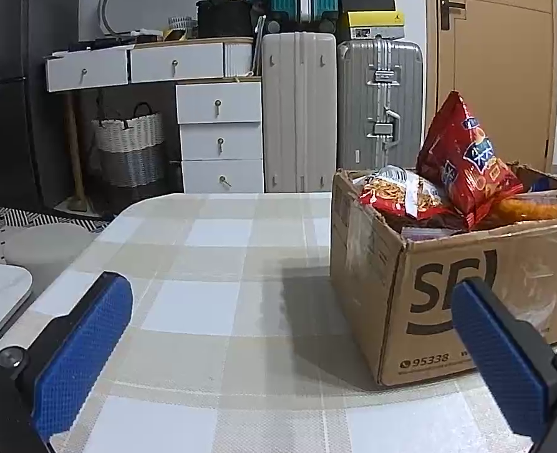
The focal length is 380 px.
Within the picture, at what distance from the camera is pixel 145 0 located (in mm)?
2014

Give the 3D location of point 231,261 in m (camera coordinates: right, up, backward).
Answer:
(-0.048, -0.036, -0.388)

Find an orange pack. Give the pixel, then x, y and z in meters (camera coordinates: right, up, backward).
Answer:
(536, 204), at (0.183, 0.009, -0.228)

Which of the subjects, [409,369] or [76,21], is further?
[76,21]

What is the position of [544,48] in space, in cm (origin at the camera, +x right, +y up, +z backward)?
(200.0, 125.1, -211.7)

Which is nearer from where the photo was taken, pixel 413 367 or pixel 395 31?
pixel 413 367

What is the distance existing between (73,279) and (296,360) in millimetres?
239

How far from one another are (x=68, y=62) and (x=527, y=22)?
3016 millimetres

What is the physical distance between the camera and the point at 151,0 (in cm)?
201.7

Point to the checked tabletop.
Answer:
(239, 335)

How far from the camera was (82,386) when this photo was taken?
80mm

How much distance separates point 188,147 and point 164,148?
0.23 m

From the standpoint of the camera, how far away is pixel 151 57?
1622mm

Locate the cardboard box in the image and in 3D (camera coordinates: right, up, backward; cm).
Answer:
(479, 266), at (10.4, -2.4, -18.0)

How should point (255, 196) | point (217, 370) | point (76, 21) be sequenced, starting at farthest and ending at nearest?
point (76, 21)
point (255, 196)
point (217, 370)

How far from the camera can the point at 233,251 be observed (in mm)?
411

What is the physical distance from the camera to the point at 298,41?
1.55m

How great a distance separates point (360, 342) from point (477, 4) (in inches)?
105.51

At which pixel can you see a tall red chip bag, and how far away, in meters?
[467, 163], 0.243 meters

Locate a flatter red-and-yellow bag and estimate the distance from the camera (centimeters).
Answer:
(396, 193), 24.5 centimeters

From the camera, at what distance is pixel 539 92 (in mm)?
2249

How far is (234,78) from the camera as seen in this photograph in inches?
65.44
